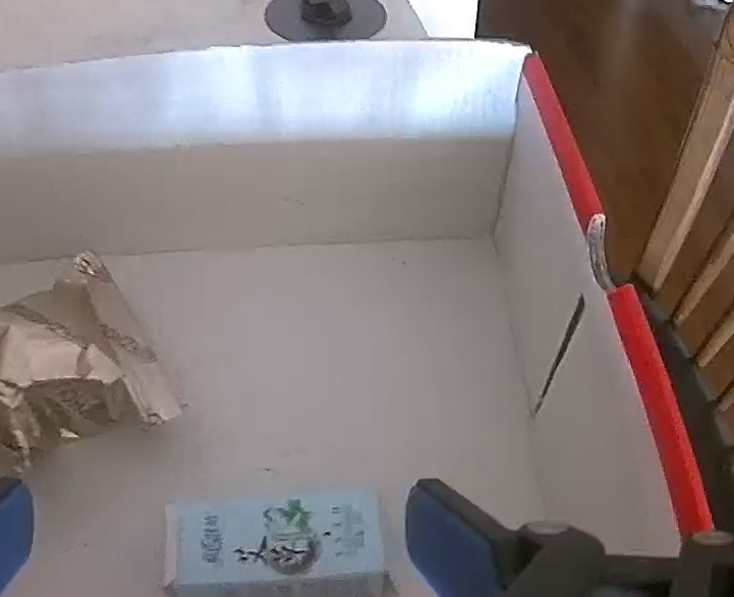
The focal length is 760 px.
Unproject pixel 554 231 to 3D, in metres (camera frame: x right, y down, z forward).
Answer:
(0.067, -0.024, 0.265)

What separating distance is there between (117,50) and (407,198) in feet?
0.81

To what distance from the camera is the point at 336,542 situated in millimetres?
232

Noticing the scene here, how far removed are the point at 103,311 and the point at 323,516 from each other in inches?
5.10

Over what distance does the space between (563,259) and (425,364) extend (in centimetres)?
8.4

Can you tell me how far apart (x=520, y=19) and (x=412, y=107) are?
5.871ft

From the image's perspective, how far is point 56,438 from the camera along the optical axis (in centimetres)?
27.1

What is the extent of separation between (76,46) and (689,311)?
605mm

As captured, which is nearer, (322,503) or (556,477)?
(322,503)

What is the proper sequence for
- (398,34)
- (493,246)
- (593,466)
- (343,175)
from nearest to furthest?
(593,466) < (343,175) < (493,246) < (398,34)

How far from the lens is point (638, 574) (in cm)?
8.6

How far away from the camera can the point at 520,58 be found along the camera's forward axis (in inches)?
11.16

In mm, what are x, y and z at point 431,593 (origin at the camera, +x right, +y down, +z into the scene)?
(26, 103, 255)

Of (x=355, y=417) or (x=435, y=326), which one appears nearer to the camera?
(x=355, y=417)

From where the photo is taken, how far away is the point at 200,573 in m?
0.22

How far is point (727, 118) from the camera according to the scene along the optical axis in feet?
2.00

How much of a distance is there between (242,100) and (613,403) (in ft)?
0.59

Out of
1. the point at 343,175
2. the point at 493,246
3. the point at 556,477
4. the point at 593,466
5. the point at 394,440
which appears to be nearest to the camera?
the point at 593,466

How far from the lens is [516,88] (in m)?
0.29

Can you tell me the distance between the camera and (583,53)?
183.8 cm

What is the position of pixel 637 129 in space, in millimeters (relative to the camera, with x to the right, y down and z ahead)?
(640, -385, 1661)

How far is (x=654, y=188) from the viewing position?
1.54 metres

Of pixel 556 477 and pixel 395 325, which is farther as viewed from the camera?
pixel 395 325
